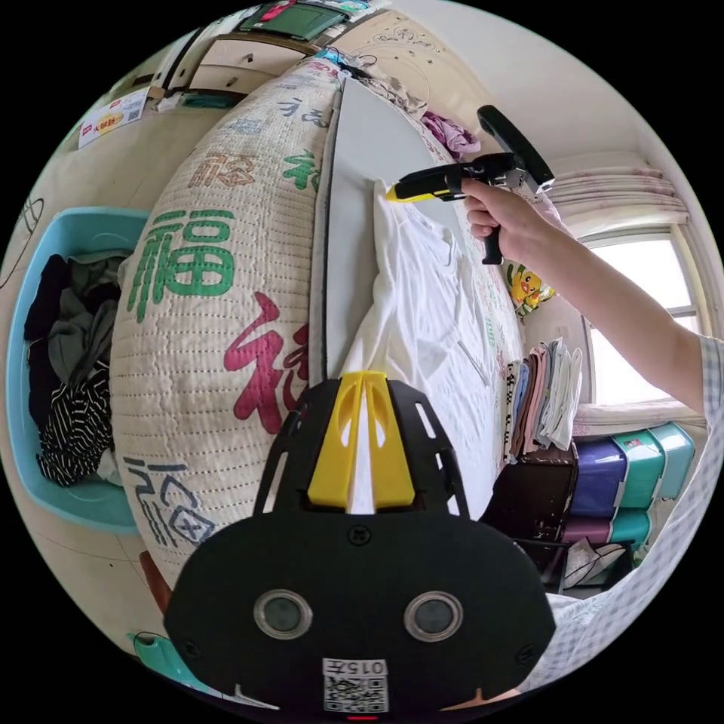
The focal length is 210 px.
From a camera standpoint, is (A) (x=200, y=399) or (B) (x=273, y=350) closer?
(A) (x=200, y=399)

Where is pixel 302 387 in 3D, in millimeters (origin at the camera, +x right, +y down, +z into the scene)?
(-51, 15, 171)

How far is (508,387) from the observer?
68.4 cm

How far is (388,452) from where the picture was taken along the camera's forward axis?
7.6cm

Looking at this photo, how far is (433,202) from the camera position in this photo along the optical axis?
41.0cm

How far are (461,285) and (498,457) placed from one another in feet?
1.749

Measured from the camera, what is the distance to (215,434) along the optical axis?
119 mm

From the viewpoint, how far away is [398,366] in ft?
0.730

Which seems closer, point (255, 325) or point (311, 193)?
point (255, 325)

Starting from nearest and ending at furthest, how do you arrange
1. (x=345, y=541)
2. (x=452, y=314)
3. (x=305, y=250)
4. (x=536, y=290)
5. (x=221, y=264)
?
(x=345, y=541) < (x=221, y=264) < (x=305, y=250) < (x=452, y=314) < (x=536, y=290)

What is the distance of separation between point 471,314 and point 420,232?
211 mm

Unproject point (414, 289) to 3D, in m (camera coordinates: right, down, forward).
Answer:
(0.068, -0.108, 0.271)

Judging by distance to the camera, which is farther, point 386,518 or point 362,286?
point 362,286

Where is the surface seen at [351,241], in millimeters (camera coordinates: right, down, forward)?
(-14, -137, 204)

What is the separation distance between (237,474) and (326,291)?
6.44 inches

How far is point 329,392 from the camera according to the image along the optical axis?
4.12 inches

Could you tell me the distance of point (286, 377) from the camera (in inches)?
6.45

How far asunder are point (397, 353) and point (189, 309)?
0.194m

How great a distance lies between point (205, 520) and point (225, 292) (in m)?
0.169

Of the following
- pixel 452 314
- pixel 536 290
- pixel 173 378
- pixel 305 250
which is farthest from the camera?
pixel 536 290

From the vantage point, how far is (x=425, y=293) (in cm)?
29.4

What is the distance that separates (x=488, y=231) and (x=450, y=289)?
182 mm

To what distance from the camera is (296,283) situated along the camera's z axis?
0.176 m
